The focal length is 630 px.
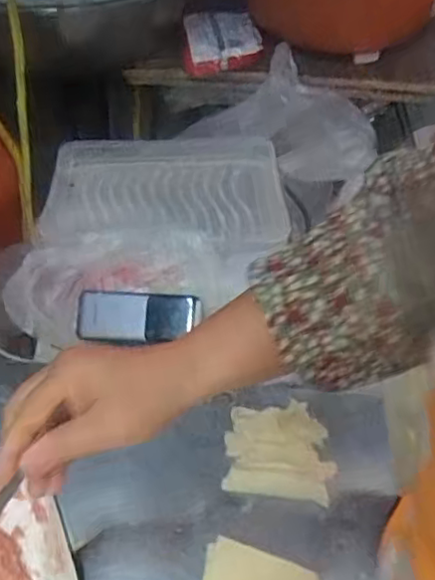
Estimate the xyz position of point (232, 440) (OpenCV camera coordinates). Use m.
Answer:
(0.013, 0.136, 0.585)

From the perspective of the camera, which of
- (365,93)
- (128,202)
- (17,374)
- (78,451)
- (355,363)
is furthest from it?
(365,93)

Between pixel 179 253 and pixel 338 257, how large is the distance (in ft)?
1.090

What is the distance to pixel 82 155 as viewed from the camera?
2.895 feet

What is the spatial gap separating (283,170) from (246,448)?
19.98 inches

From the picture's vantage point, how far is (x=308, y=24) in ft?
3.491

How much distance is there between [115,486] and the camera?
54.4 cm

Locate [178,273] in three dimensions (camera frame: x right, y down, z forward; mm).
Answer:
(-44, -19, 701)

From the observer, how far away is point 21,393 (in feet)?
1.226

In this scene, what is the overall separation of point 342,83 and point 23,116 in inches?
22.51

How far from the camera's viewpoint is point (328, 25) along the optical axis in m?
1.088

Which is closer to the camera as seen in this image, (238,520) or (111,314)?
(238,520)

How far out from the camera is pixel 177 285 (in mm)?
702

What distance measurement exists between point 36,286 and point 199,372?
0.371 metres

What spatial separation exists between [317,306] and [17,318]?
1.319ft

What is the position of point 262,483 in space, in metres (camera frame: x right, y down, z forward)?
(0.038, 0.166, 0.556)

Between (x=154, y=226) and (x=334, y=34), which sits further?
(x=334, y=34)

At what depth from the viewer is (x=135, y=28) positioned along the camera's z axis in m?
0.948

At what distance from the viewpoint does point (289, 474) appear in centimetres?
56.0

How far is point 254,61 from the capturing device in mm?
1008

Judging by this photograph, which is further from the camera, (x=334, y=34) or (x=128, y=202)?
(x=334, y=34)

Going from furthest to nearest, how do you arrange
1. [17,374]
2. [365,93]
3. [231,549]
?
[365,93]
[17,374]
[231,549]
